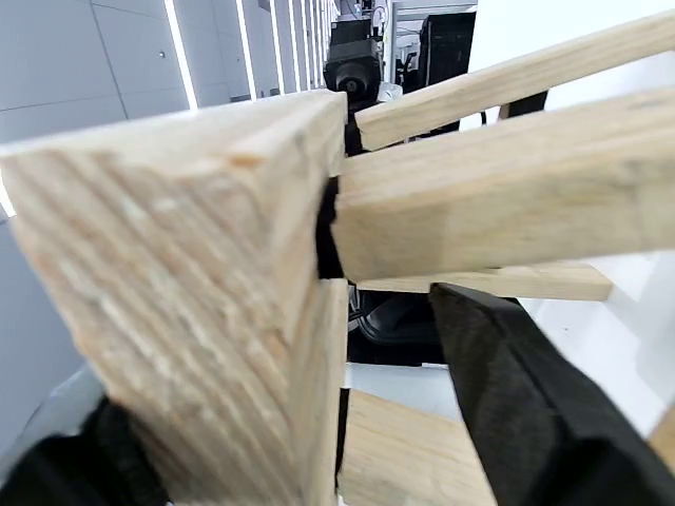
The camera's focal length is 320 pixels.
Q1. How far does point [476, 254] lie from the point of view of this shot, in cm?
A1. 6.4 cm.

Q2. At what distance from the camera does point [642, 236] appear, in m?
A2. 0.059 m.

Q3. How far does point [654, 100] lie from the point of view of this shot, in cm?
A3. 6.3 cm.

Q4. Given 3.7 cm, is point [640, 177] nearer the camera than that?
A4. No.

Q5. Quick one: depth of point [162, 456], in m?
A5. 0.058 m.

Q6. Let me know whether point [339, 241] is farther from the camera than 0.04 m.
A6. Yes.

